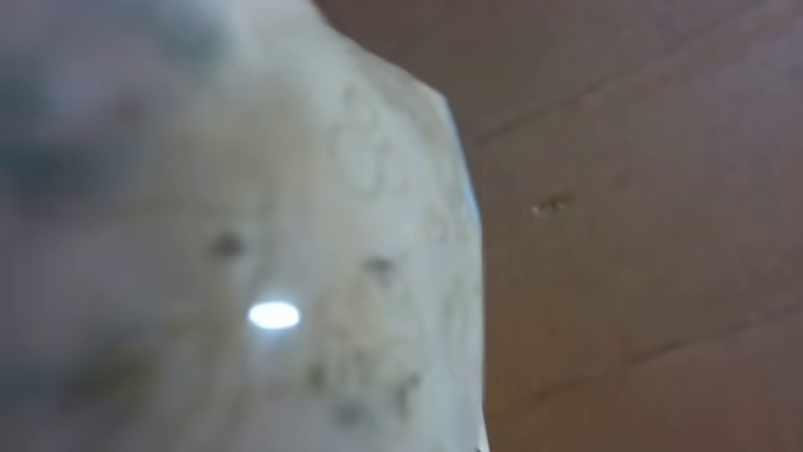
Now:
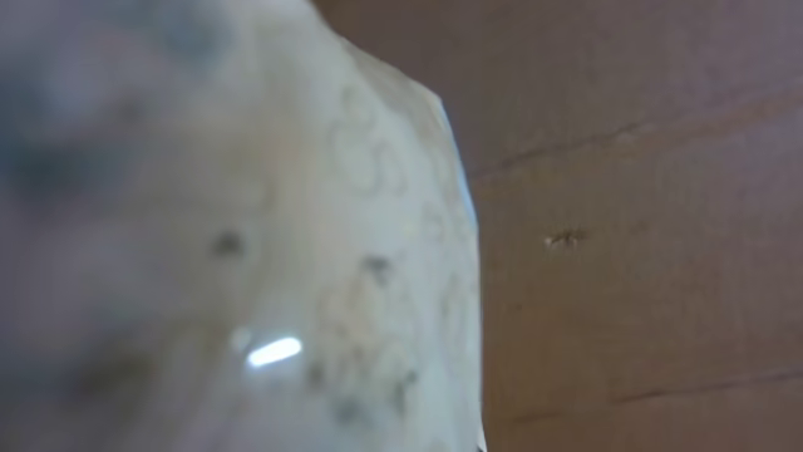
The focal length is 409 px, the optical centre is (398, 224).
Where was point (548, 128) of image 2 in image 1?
[519, 100]
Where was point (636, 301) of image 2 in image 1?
[632, 258]
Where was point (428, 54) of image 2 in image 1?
[395, 47]
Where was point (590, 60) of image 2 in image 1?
[548, 30]
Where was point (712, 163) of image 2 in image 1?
[681, 111]
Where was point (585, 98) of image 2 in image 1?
[549, 66]
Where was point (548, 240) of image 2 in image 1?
[535, 209]
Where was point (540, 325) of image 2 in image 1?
[541, 296]
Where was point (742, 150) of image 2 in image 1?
[708, 93]
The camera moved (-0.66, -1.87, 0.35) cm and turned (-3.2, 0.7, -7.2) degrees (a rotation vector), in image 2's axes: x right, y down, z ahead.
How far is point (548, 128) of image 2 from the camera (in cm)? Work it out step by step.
Match in image 1: (519, 100)
Lens distortion: small
With the camera's turn undone = (519, 100) rotated by (3.2, -0.7, 7.2) degrees = (532, 91)
Parallax in y = 91 - 128 = -37 px
Pixels from centre = 91 - 224 = -133 px
Depth = (focal length * move down - pixels from centre * move ahead) / parallax = (409 * (-1.87) - (-133) * 0.35) / (-37) = (-764.83 - (-46.55)) / (-37) = -718.28 / (-37) = 19.4 cm
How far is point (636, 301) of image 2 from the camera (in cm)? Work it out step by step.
Match in image 1: (632, 258)
Lens distortion: small
With the camera's turn undone = (632, 258) rotated by (3.2, -0.7, 7.2) degrees = (620, 263)
Parallax in y = 263 - 301 = -38 px
Pixels from centre = 263 - 224 = 39 px
Depth = (focal length * move down - pixels from centre * move ahead) / parallax = (409 * (-1.87) - 39 * 0.35) / (-38) = (-764.83 - 13.65) / (-38) = -778.48 / (-38) = 20.5 cm
